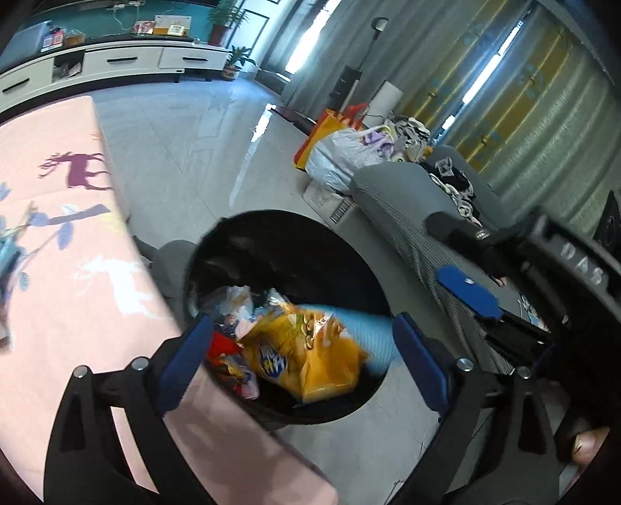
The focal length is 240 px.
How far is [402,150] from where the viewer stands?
1.063 meters

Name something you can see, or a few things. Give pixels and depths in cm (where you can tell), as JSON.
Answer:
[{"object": "pink table", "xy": [66, 272]}, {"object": "black round trash bin", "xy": [295, 241], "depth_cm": 30.3}, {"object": "yellow snack bag", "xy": [306, 350]}]

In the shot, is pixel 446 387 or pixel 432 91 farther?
pixel 432 91

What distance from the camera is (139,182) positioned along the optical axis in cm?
69.8

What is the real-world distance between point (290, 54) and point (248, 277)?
283.1 cm

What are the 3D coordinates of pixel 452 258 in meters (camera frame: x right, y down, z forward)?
(0.397, 0.022, 0.535)

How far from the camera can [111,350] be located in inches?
4.49

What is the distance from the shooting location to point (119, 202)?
0.193 m

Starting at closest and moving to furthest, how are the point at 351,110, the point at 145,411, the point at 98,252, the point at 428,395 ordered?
the point at 145,411, the point at 428,395, the point at 98,252, the point at 351,110

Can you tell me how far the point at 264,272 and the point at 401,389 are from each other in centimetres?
72.9

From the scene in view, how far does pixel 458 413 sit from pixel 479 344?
701 mm

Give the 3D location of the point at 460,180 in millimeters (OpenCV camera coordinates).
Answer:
(775, -341, 934)

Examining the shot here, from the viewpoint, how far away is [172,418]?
0.360 feet

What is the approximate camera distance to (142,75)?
3.588 ft

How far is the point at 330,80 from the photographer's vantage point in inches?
65.78

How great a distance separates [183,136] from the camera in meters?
0.975

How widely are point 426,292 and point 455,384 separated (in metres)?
0.637

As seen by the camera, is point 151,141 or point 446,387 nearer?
point 446,387
